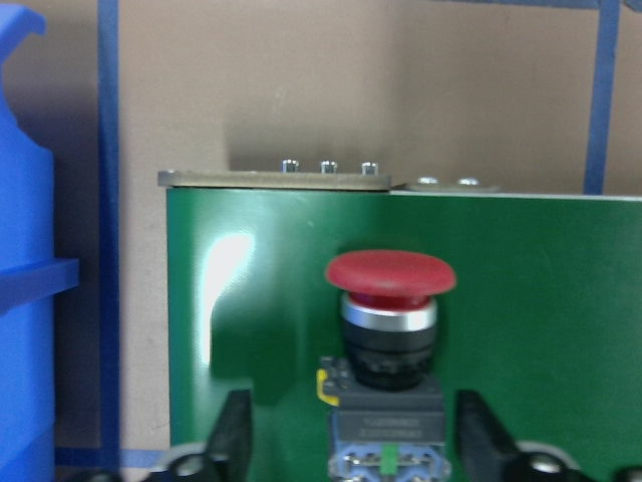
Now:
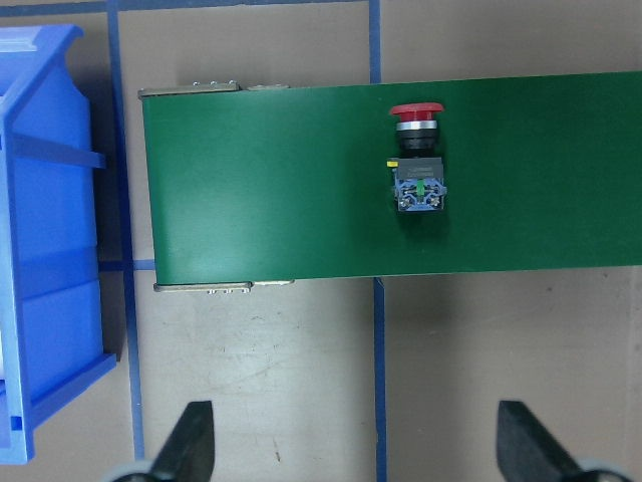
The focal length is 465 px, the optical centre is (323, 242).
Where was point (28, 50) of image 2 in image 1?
out of view
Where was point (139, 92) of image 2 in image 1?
[163, 176]
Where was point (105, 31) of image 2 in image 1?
[93, 22]
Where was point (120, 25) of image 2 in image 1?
[123, 12]
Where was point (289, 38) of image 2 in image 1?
[446, 67]
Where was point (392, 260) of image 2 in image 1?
out of view
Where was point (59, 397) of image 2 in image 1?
out of view
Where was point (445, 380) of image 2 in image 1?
out of view
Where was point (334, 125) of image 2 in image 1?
[591, 279]
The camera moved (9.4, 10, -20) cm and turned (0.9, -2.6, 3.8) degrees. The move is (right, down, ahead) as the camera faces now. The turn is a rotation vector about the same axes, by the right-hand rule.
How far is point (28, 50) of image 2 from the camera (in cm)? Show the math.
In image 1: out of view, so can't triangulate
Depth ≈ 36.3 cm
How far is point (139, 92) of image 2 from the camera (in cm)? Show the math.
In image 1: (163, 176)
Lens distortion: small
With the camera's turn undone = (163, 176) rotated by (-0.9, 2.6, -3.8) degrees = (183, 194)
Disparity in y = 194 − 92 = 102 px
Pixels from centre = 194 − 242 = -48 px
Depth = (focal length × move down − pixels from centre × move ahead) / disparity = (465 × 10 − (-48) × (-20)) / 102 = (4650 − 960) / 102 = 3690 / 102 = 36.2 cm
